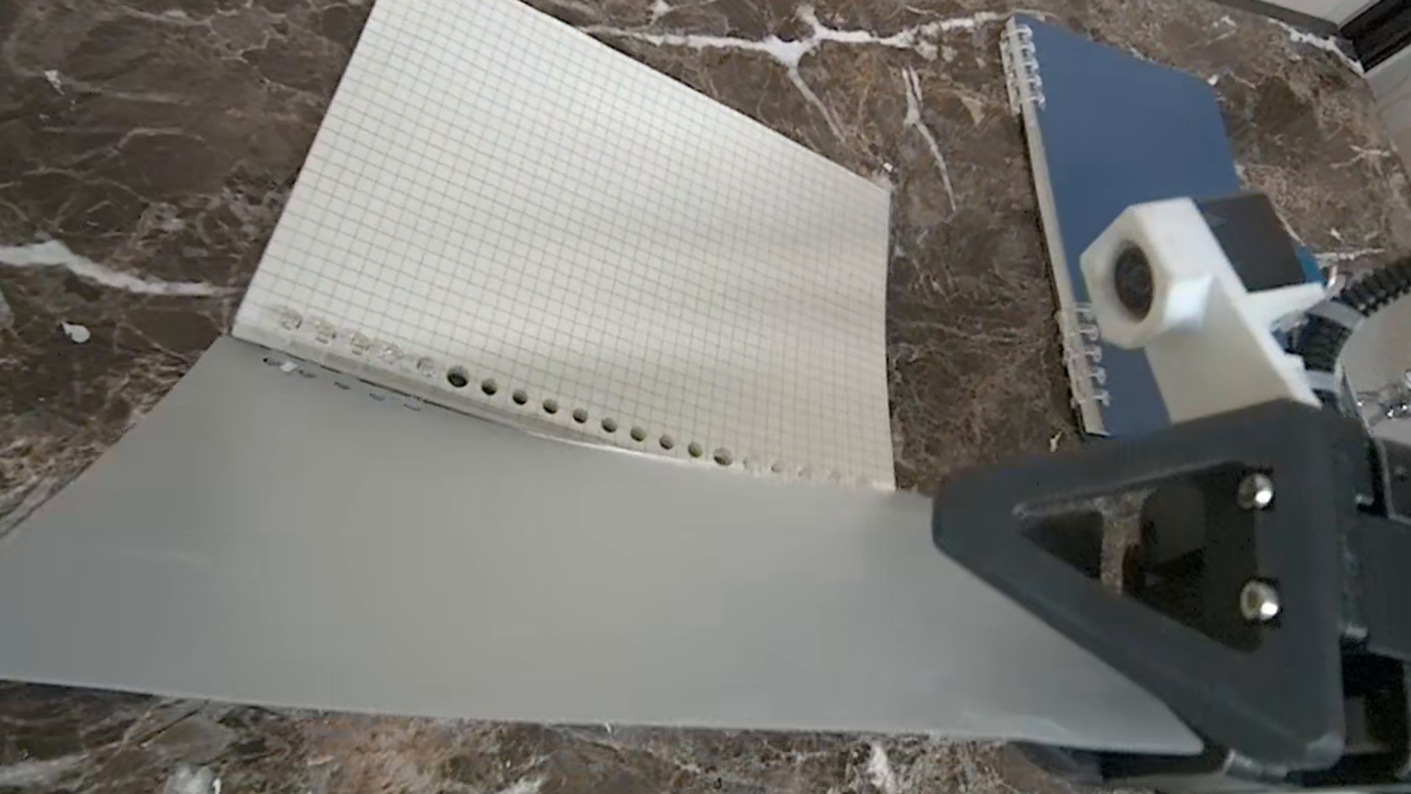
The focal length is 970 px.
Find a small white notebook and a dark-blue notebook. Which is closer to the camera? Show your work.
Small white notebook: pixel (560, 249), depth: about 33.1 cm
Dark-blue notebook: pixel (1128, 140), depth: about 50.3 cm
Comparison: 33.1 < 50.3
Closer: small white notebook
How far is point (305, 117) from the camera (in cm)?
30.5
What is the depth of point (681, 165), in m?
0.368
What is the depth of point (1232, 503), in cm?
20.1
